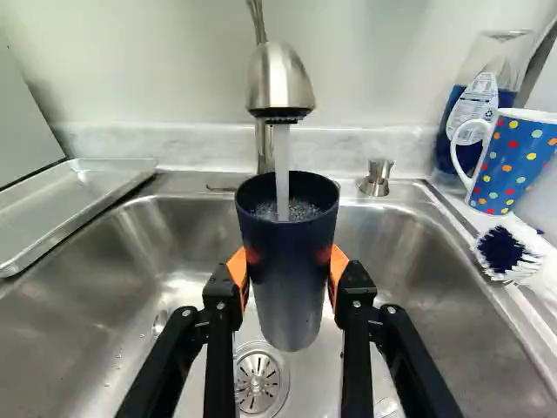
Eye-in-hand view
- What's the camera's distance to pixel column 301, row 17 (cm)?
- 34.2 cm.
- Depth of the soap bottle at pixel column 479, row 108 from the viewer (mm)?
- 321 mm.
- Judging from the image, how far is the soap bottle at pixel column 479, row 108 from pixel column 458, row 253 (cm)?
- 24.1 cm.
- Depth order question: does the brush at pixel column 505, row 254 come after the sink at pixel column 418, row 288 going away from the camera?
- No.
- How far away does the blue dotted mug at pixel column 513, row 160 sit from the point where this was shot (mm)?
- 276 mm.
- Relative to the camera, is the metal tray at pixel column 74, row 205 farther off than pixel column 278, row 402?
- Yes.
